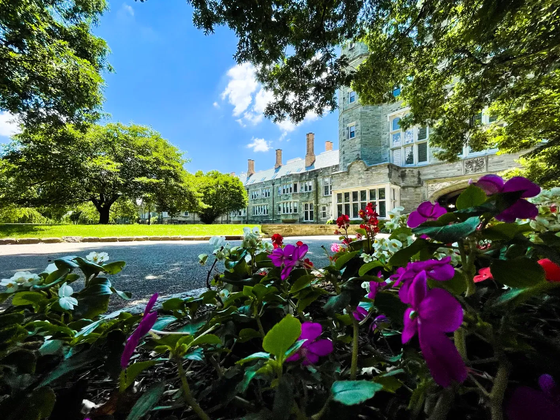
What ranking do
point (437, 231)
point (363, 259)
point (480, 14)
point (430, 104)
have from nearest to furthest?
point (437, 231)
point (363, 259)
point (480, 14)
point (430, 104)

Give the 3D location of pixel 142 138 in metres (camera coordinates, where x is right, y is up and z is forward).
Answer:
(-10.03, 5.22, 17.55)

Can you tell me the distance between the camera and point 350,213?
530 inches

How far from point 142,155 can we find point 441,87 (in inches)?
695

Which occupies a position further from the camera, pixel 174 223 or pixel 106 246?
pixel 174 223

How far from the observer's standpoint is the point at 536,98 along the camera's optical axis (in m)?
4.06

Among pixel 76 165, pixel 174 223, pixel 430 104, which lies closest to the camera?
pixel 430 104

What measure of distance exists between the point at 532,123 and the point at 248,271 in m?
5.99

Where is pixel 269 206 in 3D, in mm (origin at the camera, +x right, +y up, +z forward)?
(-1124, 343, 25355)

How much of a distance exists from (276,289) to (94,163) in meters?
15.5

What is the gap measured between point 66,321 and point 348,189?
13.5m

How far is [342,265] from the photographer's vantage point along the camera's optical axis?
0.70m

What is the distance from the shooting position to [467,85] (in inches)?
163

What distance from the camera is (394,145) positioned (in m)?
12.9

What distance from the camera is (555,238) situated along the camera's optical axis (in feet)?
1.84

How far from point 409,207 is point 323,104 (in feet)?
31.1

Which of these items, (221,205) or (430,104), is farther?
(221,205)

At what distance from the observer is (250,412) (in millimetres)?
447

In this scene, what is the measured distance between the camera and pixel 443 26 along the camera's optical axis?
3877 millimetres

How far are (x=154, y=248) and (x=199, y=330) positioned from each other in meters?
5.45

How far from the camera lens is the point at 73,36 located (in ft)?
21.4

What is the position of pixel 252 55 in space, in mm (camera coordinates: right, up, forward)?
(-346, 1938, 3004)

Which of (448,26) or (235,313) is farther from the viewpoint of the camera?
(448,26)
